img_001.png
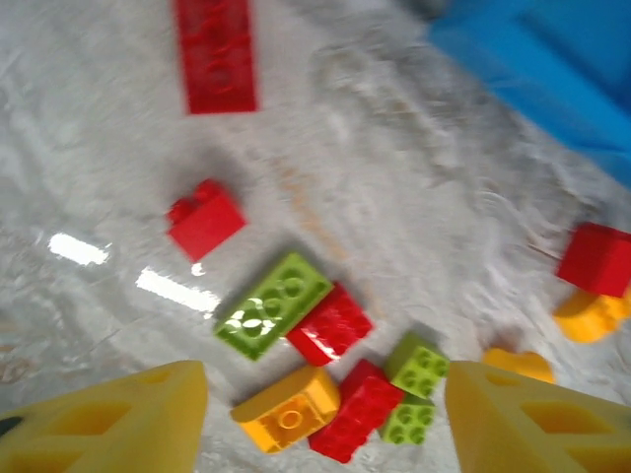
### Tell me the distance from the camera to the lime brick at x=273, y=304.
From the lens, the lime brick at x=273, y=304 is about 8.6 inches away.

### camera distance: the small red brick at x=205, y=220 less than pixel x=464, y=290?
Yes.

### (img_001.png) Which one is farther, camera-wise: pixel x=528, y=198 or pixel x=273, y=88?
When pixel x=528, y=198 and pixel x=273, y=88 are compared by camera distance, the farther is pixel x=528, y=198.

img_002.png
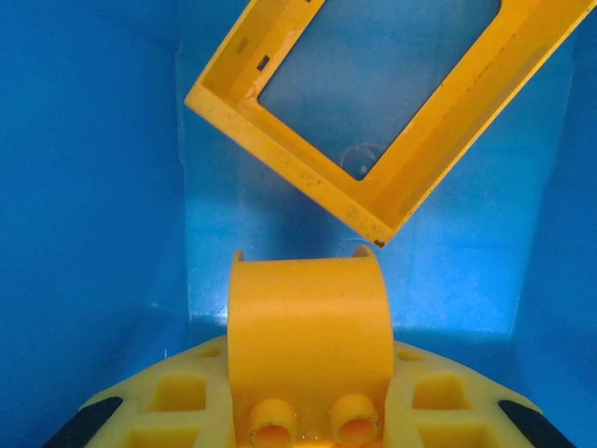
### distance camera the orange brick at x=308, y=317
Relative to the camera, the orange brick at x=308, y=317 sits at a depth of 2.5 inches.

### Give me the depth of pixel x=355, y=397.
Pixel x=355, y=397 appears at a camera distance of 2.6 inches.

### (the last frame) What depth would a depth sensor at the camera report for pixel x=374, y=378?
Along the camera's viewing axis, pixel x=374, y=378 is 2.7 inches out.

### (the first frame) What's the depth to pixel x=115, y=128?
Pixel x=115, y=128 lies at roughly 7.1 inches from the camera.

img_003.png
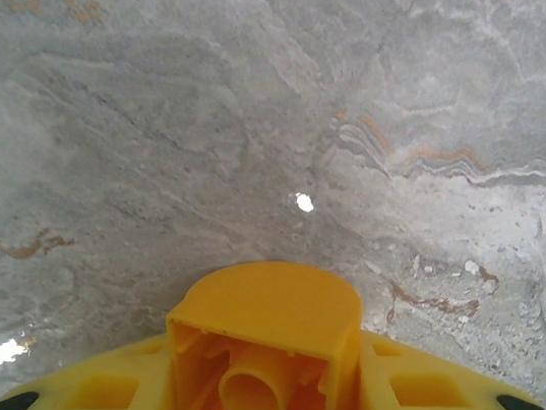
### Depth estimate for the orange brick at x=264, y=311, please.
The orange brick at x=264, y=311 sits 2.9 inches from the camera.

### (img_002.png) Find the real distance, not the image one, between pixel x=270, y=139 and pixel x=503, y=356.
The Euclidean distance from pixel x=270, y=139 to pixel x=503, y=356 measures 4.9 inches.

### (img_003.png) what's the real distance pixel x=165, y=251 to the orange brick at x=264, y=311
The segment joining pixel x=165, y=251 and the orange brick at x=264, y=311 has a length of 1.1 inches.

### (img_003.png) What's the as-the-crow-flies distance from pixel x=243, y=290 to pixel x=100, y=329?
Pixel x=243, y=290 and pixel x=100, y=329 sit about 1.3 inches from each other.

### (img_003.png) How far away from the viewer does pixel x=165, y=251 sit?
Pixel x=165, y=251 sits 3.4 inches from the camera.

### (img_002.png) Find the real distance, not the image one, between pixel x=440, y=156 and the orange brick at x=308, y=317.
Measured point to point, pixel x=440, y=156 and the orange brick at x=308, y=317 are 2.5 inches apart.

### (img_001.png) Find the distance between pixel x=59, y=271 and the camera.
Pixel x=59, y=271 has a depth from the camera of 7.6 inches.

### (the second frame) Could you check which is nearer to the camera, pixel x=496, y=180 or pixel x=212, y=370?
Comparing pixel x=496, y=180 and pixel x=212, y=370, the smaller distance from the camera belongs to pixel x=212, y=370.

